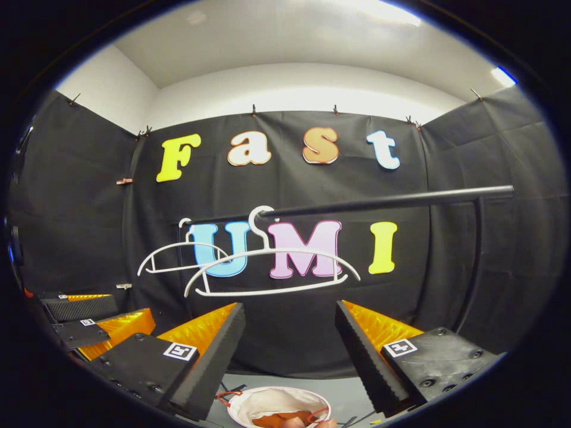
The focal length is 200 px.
[request] depth from camera for the spot at (375, 182)
Use centimetres. A rough figure will do.
[reply] The depth is 100 cm.
[request] Report the depth value at the spot at (307, 351). Use centimetres. A rough figure will do.
[reply] The spot at (307, 351) sits about 83 cm away.
[request] What's the depth of the spot at (426, 289) in this frame, in centimetres? A rough figure will do.
[reply] Roughly 85 cm from the viewpoint.
[request] Assess if the spot at (310, 258) is at a larger distance from the camera than the spot at (251, 132). (Y/N)
[reply] N.
[request] How far is the spot at (310, 258) away from the spot at (307, 351), in centimetres? A rough figure will do.
[reply] About 67 cm apart.
[request] At what distance from the camera does the spot at (297, 113) appear, in centimetres? A rough figure will do.
[reply] That's 111 cm.
[request] What distance separates the spot at (373, 113) from the camera, in centimetres? A rough figure will do.
[reply] The camera is 122 cm from the spot at (373, 113).
